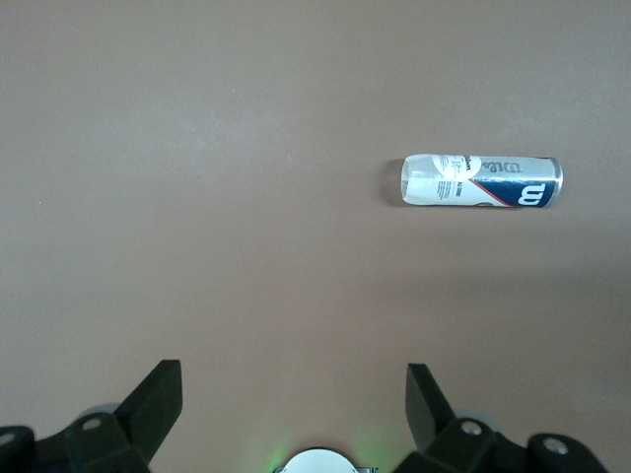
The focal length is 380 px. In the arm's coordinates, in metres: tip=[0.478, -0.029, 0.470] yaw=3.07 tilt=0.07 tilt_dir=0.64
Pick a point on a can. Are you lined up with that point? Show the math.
Can: pixel (435, 179)
Spot straight below the gripper: (326, 240)
Error right in the image ≈ 0.158 m
Error up in the image ≈ 0.096 m
Image right, in the arm's axes = (cos(yaw), sin(yaw)) = (cos(3.07), sin(3.07)) = (-0.997, 0.072)
Image up, in the arm's axes = (-sin(yaw), cos(yaw)) = (-0.072, -0.997)
Move = error right × image right + error up × image up = 0.158 × (-0.997, 0.072) + 0.096 × (-0.072, -0.997) = (-0.164, -0.084) m
New position = tip + move = (0.478, -0.029) + (-0.164, -0.084) = (0.314, -0.113) m
Distance to move = √((-0.164)² + (-0.084)²) = 0.184 m
Lined up (within 0.02 m)? 0.184 ≥ 0.02, so no
